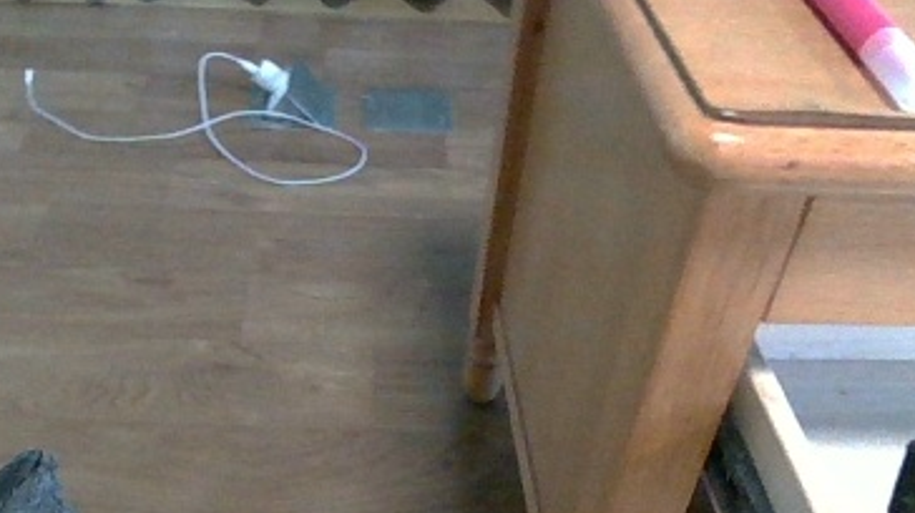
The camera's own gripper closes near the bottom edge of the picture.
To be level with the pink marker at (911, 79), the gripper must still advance 24 cm.
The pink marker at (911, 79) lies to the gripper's right.
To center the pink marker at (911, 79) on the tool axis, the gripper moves 17 cm to the right and 3 cm down.
